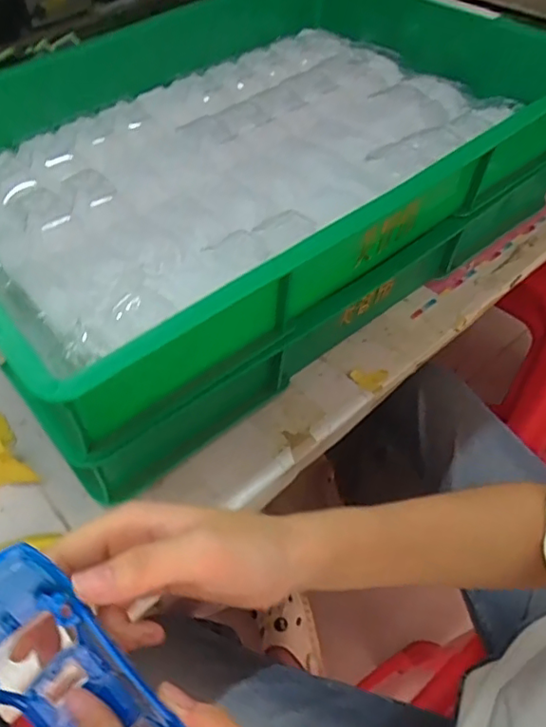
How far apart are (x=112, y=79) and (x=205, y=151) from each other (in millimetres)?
142

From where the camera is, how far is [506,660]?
505 millimetres

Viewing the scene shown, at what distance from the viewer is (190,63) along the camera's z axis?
22.65 inches

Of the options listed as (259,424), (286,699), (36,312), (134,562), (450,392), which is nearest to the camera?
(134,562)

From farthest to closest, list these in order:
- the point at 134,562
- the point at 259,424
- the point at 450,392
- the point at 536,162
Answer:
the point at 450,392
the point at 536,162
the point at 259,424
the point at 134,562

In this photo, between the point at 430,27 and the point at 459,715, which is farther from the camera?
the point at 430,27

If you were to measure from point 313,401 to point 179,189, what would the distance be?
21.1 centimetres

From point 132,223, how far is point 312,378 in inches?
7.71

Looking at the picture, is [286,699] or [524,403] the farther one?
[524,403]

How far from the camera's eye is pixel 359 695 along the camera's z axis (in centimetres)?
54.0

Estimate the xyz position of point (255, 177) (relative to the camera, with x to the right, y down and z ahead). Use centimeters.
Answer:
(-1.7, -16.0, 49.1)

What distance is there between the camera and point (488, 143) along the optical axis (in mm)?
444

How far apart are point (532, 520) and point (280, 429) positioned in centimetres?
17.9

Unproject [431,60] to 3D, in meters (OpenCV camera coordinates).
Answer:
(0.173, -0.340, 0.663)

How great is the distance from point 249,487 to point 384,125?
35.0 cm

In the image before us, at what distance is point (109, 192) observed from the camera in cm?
47.1

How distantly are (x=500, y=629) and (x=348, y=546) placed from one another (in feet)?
1.306

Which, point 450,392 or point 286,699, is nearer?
point 286,699

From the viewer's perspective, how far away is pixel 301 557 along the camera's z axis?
0.820 feet

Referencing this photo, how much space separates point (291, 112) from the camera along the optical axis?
21.32 inches

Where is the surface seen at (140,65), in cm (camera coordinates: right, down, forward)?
(-13.4, -29.7, 55.5)

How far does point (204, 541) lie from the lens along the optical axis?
219mm

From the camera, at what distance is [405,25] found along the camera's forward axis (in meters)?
0.627
